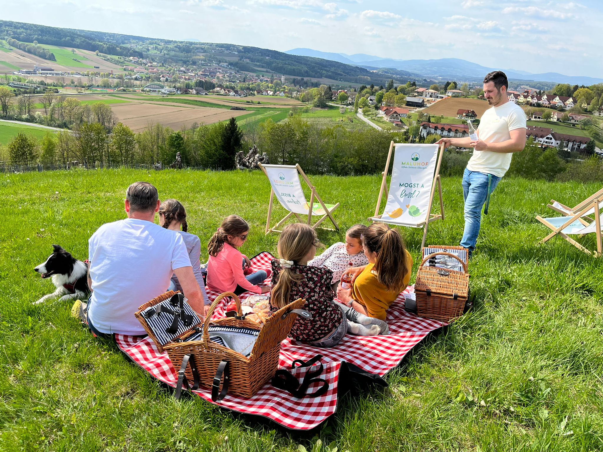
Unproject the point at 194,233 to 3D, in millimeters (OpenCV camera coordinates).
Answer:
(-1727, 126, 6184)

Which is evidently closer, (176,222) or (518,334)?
(518,334)

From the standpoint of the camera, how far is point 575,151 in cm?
3447

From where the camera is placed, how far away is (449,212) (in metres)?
7.02

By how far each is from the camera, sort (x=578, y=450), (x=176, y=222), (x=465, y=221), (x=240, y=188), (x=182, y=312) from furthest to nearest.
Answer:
(x=240, y=188) → (x=465, y=221) → (x=176, y=222) → (x=182, y=312) → (x=578, y=450)

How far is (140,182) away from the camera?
118 inches

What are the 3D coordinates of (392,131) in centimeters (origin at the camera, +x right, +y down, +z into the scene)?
(1199, -1245, 5088)

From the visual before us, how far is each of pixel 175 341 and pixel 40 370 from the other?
1.01 m

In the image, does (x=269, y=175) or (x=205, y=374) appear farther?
(x=269, y=175)

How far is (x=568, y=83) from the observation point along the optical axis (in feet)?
168

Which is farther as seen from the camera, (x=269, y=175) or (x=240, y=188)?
(x=240, y=188)

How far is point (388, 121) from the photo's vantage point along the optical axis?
61406 millimetres

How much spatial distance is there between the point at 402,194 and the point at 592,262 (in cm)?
237

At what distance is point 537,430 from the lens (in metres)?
2.23

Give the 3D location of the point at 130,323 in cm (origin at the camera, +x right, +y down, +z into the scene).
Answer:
(-134, 77, 302)

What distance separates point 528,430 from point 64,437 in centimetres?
271

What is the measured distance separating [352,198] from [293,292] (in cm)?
578

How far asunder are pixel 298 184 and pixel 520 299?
328 cm

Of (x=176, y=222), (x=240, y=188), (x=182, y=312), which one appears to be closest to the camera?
(x=182, y=312)

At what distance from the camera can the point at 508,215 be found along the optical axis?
21.2 feet

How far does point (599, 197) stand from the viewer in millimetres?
4688

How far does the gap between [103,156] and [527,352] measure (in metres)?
58.5

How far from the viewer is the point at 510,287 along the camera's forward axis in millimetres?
4004
